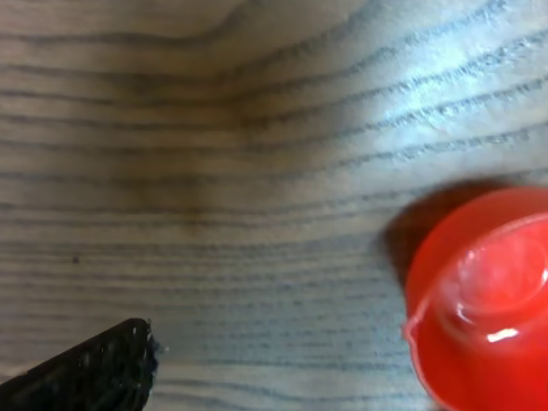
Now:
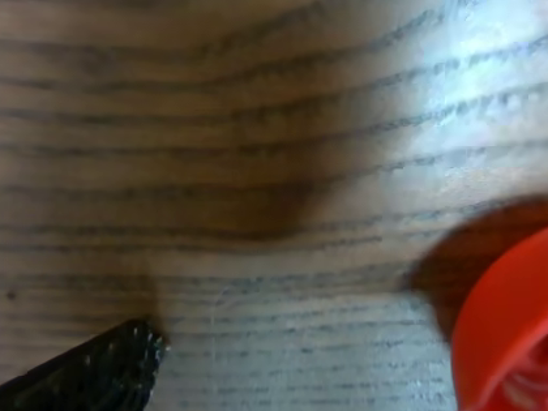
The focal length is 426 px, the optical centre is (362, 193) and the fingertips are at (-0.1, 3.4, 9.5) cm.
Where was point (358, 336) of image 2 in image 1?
[338, 291]
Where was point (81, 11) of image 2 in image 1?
[135, 49]
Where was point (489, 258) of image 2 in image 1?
[432, 227]
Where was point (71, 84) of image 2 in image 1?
[126, 101]
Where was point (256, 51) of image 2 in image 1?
[260, 77]
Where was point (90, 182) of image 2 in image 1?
[137, 173]
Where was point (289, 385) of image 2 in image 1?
[285, 331]
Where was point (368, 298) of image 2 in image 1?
[345, 260]
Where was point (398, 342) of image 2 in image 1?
[369, 295]
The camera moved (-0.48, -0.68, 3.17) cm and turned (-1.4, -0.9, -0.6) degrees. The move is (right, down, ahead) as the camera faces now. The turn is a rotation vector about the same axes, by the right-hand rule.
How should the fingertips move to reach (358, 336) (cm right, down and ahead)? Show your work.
Same point in image 1: (338, 291)
Lens distortion: small
Without the rotation = (338, 291) rotated by (1.4, 0.9, 0.6) degrees = (344, 280)
Shift in y = 280 - 336 = -56 px
Pixels from centre = 280 - 193 = 87 px
Depth = (focal length · move down - pixels from centre · move ahead) / shift = (426 · (-0.68) - 87 · 3.17) / (-56) = (-289.68 - 275.79) / (-56) = -565.47 / (-56) = 10.1 cm
Right of the camera = (x - centre x) · depth / focal length = (358 - 362) · 10.1 / 426 = -0.1 cm
Down from the camera = (y - centre y) · depth / focal length = (336 - 193) · 10.1 / 426 = 3.4 cm
Offset = (right, down, depth) - fingertips = (-0.1, 3.4, 10.1) - (-0.1, 3.4, 9.5) = (0.0, 0.0, 0.6) cm
If I closed now, would that point be between the fingertips? maybe
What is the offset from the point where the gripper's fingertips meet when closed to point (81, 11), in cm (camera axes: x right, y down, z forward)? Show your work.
Same point in image 1: (135, 49)
Lens distortion: small
Without the rotation = (135, 49) rotated by (1.4, 0.9, 0.6) degrees = (143, 36)
Shift in x = 143 - 81 = 62 px
Pixels from centre = 143 - 362 = -219 px
Depth = (focal length · move right - pixels from centre · move ahead) / shift = (426 · (-0.48) - (-219) · 3.17) / 62 = (-204.48 - (-694.23)) / 62 = 489.75 / 62 = 7.9 cm
Right of the camera = (x - centre x) · depth / focal length = (81 - 362) · 7.9 / 426 = -5.2 cm
Down from the camera = (y - centre y) · depth / focal length = (11 - 193) · 7.9 / 426 = -3.4 cm
Offset = (right, down, depth) - fingertips = (-5.2, -3.4, 7.9) - (-0.1, 3.4, 9.5) = (-5.1, -6.8, -1.6) cm
If I closed now, would that point be between the fingertips? no
